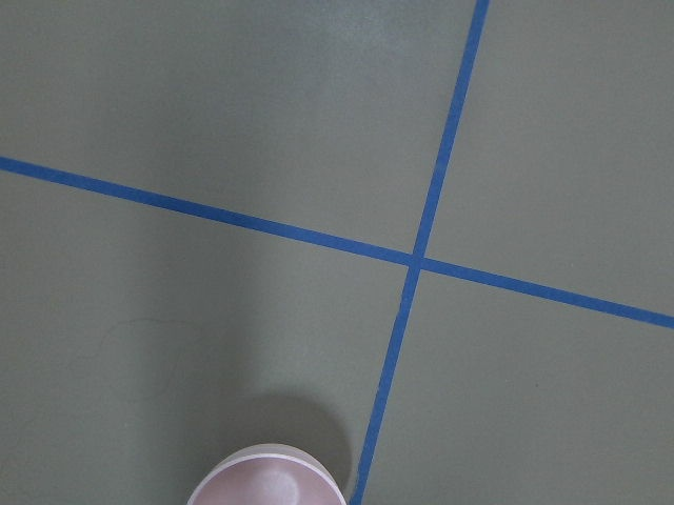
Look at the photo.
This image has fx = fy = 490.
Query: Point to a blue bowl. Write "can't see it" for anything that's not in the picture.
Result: can't see it
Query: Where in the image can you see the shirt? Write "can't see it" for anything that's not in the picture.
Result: can't see it
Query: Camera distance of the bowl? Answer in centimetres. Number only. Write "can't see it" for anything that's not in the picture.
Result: 40.0
